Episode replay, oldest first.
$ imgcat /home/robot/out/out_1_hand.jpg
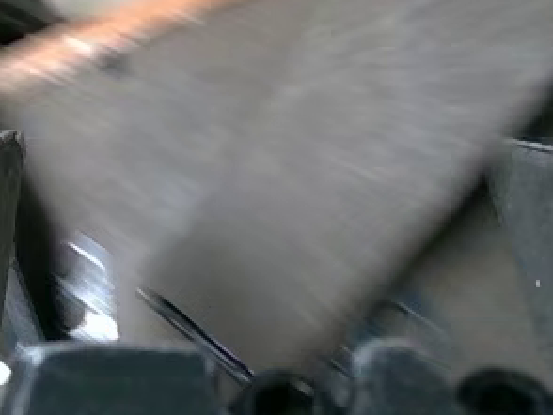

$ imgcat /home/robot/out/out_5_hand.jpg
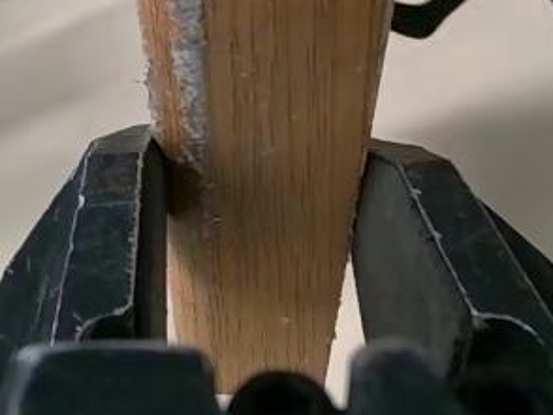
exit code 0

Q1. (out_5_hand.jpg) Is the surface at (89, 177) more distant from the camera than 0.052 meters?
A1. Yes.

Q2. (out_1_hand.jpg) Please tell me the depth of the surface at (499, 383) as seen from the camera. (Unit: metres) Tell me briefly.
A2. It's roughly 0.055 meters from the lens.

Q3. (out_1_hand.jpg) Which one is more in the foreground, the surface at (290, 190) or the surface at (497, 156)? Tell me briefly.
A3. I'd say the surface at (497, 156).

